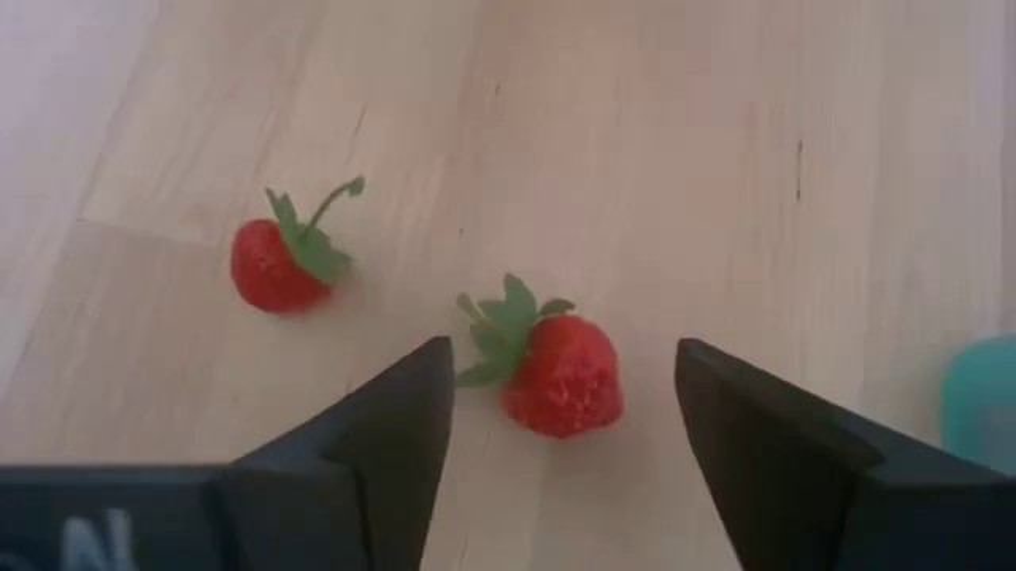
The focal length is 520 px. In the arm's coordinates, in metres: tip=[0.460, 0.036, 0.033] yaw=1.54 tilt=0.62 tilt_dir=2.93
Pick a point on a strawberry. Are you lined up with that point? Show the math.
Strawberry: pixel (548, 351)
Where the gripper would land if it went straight down: (546, 375)
Offset right in the picture ≈ 0.001 m
Offset up in the picture ≈ 0.006 m
Picture right, in the arm's axes = (cos(yaw), sin(yaw)) = (cos(1.54), sin(1.54)) = (0.031, 1.000)
Picture up, in the arm's axes = (-sin(yaw), cos(yaw)) = (-1.000, 0.031)
Move = offset right · picture right + offset up · picture up = 0.001 · (0.031, 1.000) + 0.006 · (-1.000, 0.031) = (-0.006, 0.001) m
New position = tip + move = (0.460, 0.036) + (-0.006, 0.001) = (0.454, 0.037) m
Distance to move = √((-0.006)² + 0.001²) = 0.006 m
Lined up (within 0.02 m)? 0.006 < 0.02, so yes
